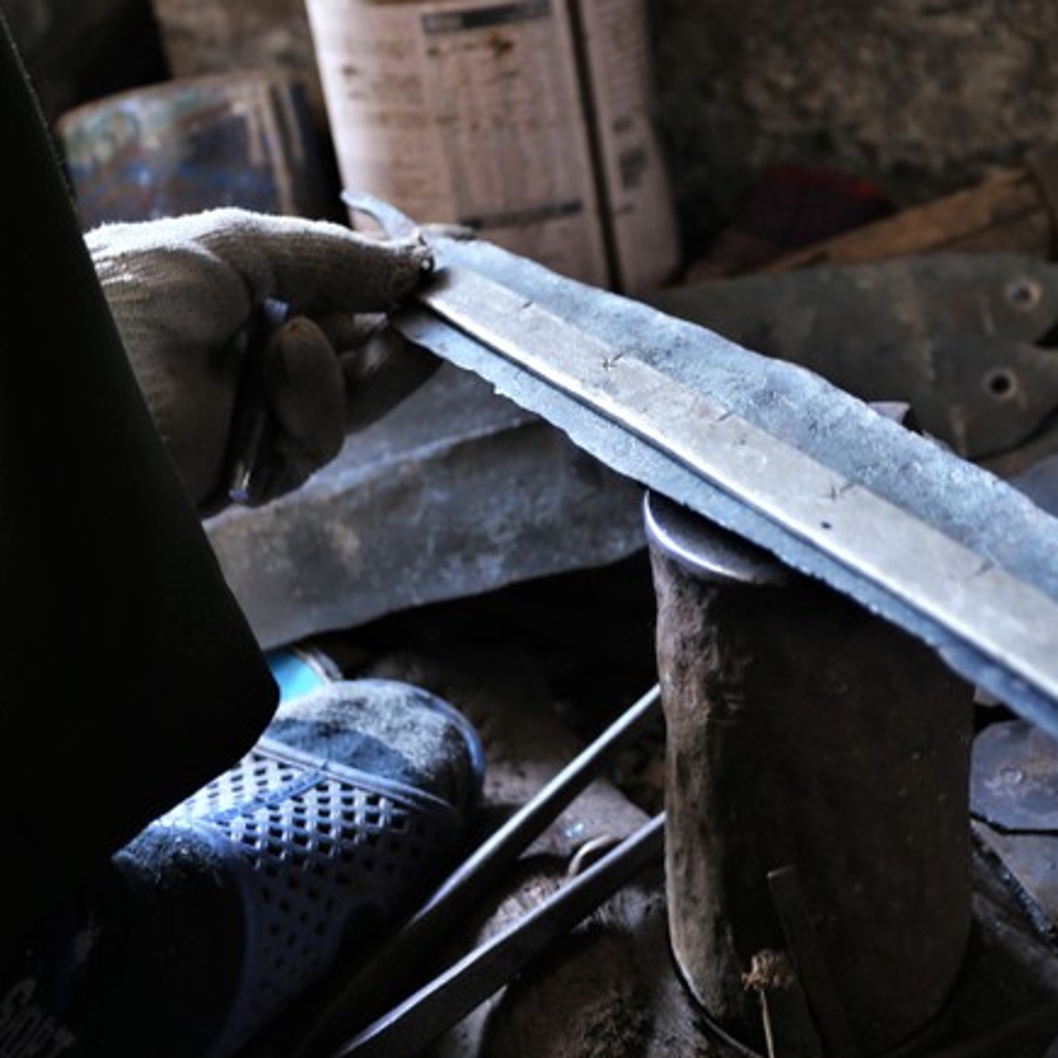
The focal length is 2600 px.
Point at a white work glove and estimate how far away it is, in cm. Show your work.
Pixel: (217, 312)
Endpoints: (115, 317), (429, 366)
Apparent size = sqrt((429 - 115)**2 + (366 - 317)**2) = 318 px
Physical size ~ 11.5 cm
Distance from the camera = focal length * physical size / apparent size = 2600 * 11.5 / 318 = 94.0 cm
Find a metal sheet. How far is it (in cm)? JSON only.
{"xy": [876, 524], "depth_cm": 78.4}
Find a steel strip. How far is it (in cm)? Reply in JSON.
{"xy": [881, 543], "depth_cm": 77.4}
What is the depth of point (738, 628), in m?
0.845
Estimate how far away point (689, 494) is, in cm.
83.4
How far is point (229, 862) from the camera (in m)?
0.965
